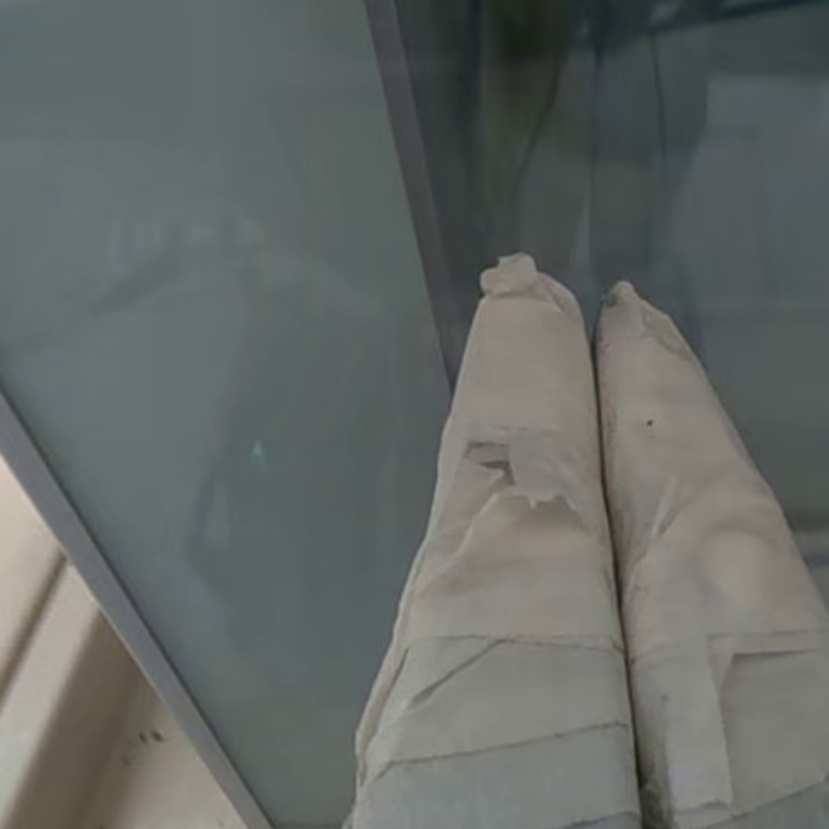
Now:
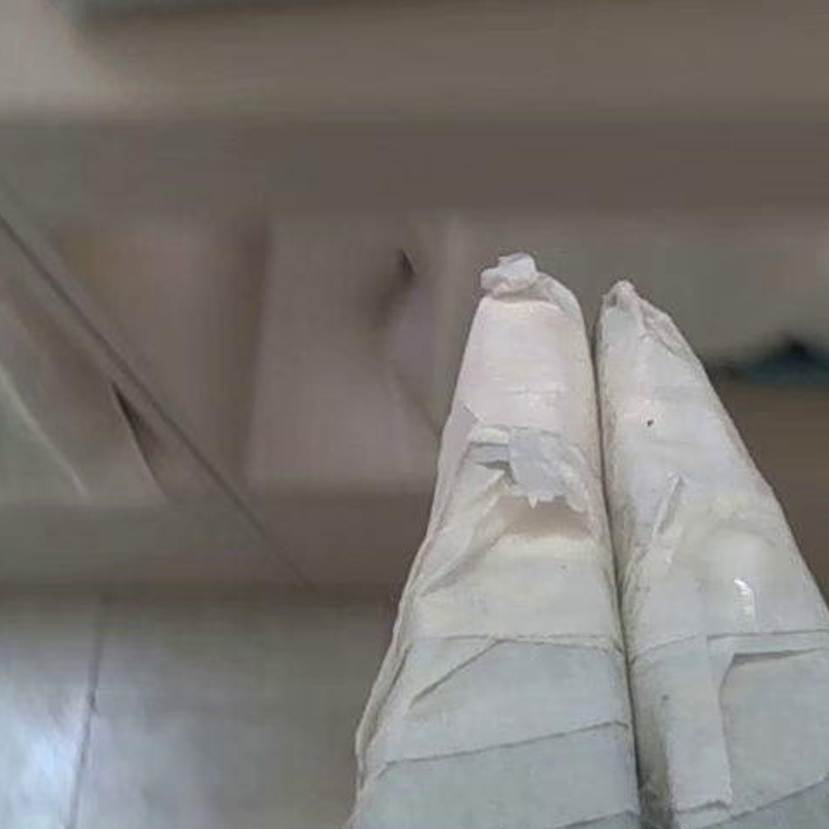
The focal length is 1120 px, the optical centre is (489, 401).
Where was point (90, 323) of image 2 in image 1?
out of view
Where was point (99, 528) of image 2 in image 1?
out of view
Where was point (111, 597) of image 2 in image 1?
out of view
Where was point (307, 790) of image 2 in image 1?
out of view
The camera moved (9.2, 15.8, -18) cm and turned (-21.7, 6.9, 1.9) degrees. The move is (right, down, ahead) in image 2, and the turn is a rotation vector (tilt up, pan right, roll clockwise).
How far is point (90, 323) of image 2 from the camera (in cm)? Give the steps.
In image 1: out of view, so can't triangulate
Estimated depth ≈ 63.6 cm
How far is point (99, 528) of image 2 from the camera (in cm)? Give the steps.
In image 1: out of view, so can't triangulate
Estimated depth ≈ 100.6 cm
